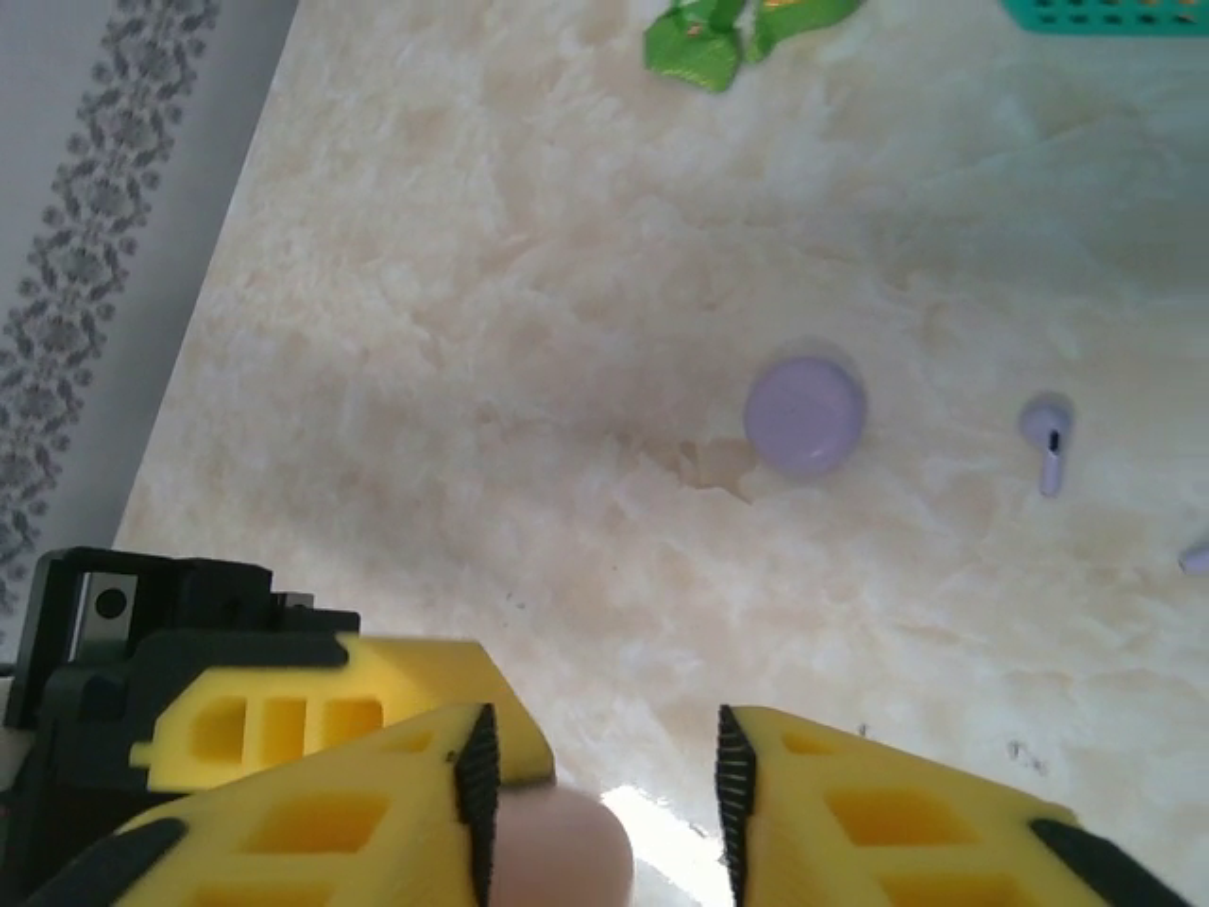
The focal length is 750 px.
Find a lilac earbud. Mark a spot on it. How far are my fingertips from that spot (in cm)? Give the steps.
Where the fingertips would meet: at (609, 742), depth ≈ 9.3 cm
Lilac earbud: at (1045, 435), depth ≈ 26.3 cm
Forward = object depth - fingertip depth = 26.3 - 9.3 = 17.0 cm
Right of the fingertips ≈ 15.6 cm
Down from the fingertips ≈ -4.5 cm
Total distance = √(forward² + right² + down²) = √(17.0² + 15.6² + (-4.5)²) = 23.5 cm
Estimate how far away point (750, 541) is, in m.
0.326
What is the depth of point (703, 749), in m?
0.320
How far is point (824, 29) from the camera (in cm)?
35.0
